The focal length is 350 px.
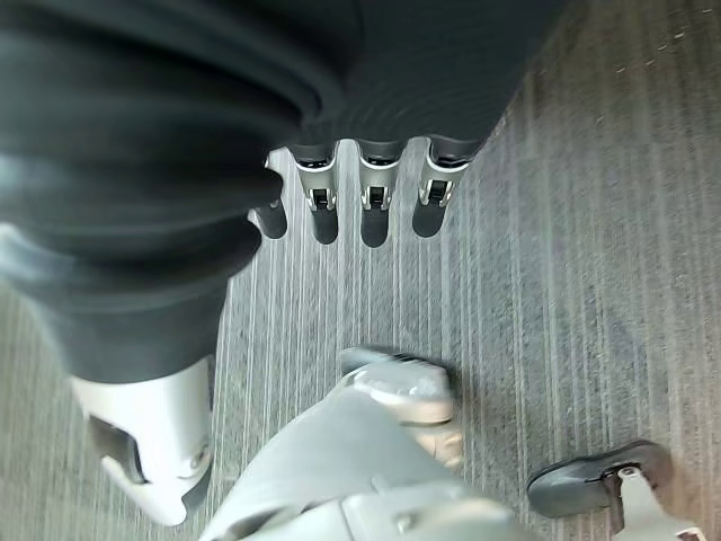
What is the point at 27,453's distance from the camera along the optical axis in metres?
0.941

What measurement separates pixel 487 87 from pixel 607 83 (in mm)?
702

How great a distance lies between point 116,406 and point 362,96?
7.1 centimetres

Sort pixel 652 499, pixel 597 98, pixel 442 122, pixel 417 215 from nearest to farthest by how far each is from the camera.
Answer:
pixel 442 122
pixel 417 215
pixel 652 499
pixel 597 98

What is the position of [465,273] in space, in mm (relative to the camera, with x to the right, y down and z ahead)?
(210, -27, 606)

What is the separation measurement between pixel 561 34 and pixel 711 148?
302mm

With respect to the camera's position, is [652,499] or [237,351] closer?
[652,499]

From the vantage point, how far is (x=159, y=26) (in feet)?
0.121

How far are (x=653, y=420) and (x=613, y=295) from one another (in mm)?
178

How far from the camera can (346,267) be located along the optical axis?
2.269 feet

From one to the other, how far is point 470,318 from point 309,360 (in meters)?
0.309

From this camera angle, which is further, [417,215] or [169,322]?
[417,215]

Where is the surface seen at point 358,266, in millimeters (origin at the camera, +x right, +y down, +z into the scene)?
(30, -43, 683)

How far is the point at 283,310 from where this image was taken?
728 millimetres

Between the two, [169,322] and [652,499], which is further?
[652,499]

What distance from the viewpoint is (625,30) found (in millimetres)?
570

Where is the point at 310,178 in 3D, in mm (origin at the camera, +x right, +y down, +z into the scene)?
(-13, -44, 139)

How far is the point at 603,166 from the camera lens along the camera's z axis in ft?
1.818

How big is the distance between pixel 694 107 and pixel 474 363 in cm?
50.9

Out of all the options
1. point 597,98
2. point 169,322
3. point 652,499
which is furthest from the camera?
point 597,98

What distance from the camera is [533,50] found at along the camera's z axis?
6.8 centimetres

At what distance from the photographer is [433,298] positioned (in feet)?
2.035

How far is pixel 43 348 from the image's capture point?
0.985 metres
